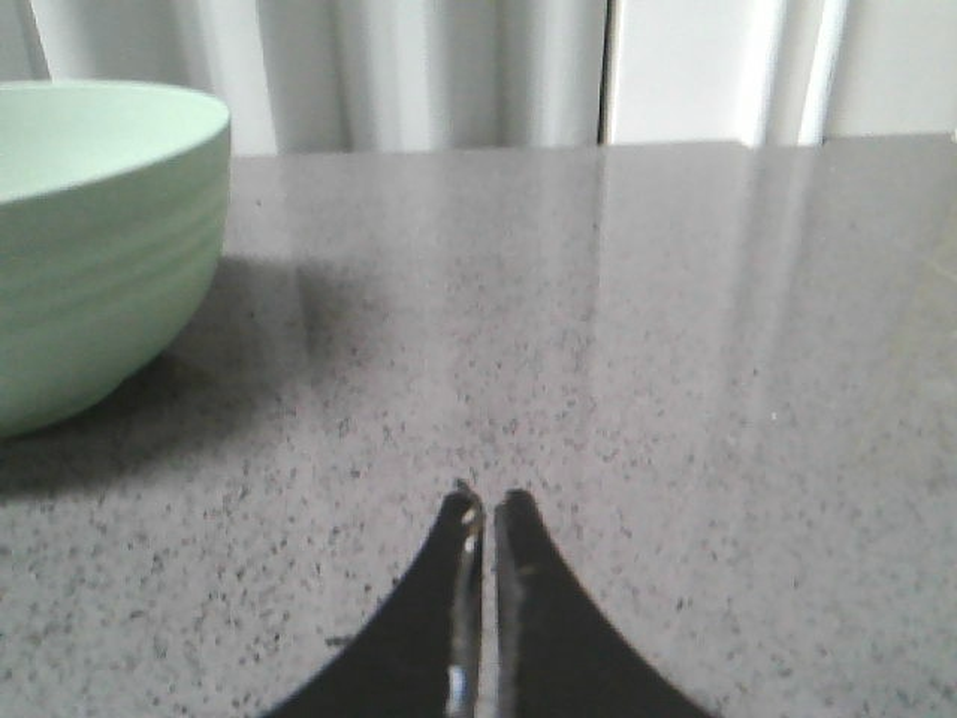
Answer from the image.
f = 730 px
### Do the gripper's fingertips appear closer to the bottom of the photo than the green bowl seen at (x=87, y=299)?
yes

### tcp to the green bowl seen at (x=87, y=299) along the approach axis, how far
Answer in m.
0.111

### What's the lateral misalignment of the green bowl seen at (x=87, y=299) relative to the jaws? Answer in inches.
left by 4.6

